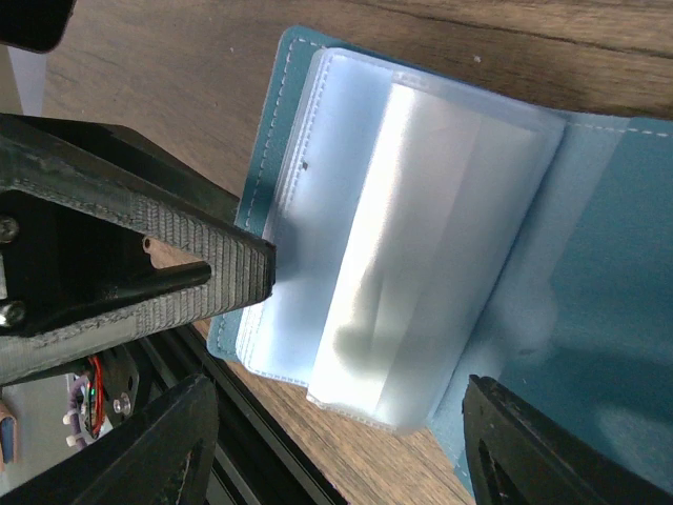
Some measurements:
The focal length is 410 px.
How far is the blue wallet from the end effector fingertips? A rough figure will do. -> Roughly 6 centimetres
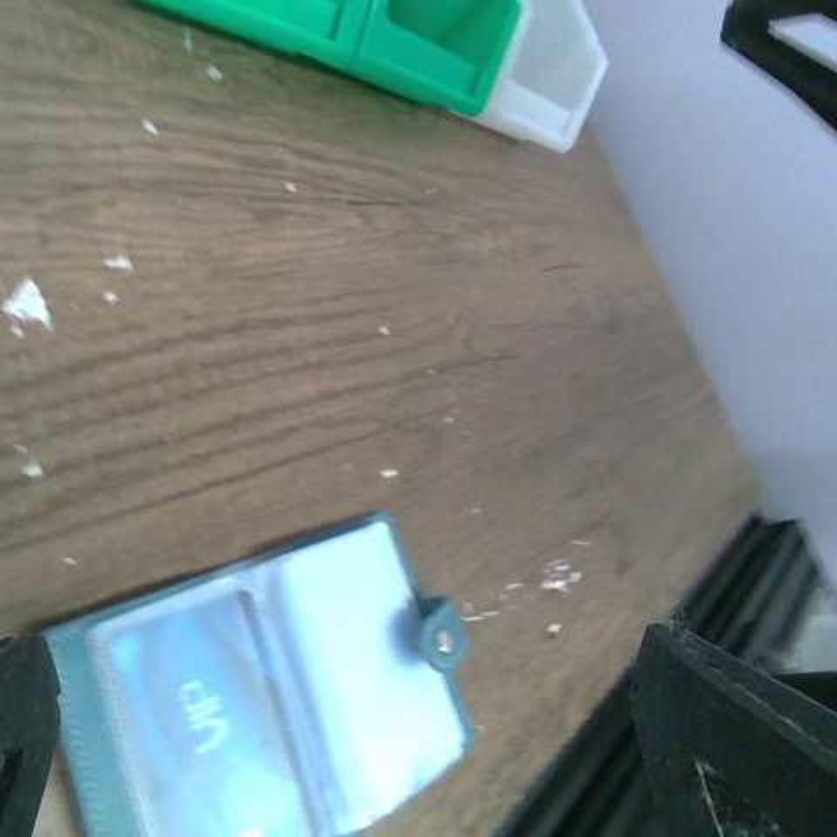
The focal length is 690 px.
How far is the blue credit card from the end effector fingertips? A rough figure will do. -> Roughly 14 centimetres
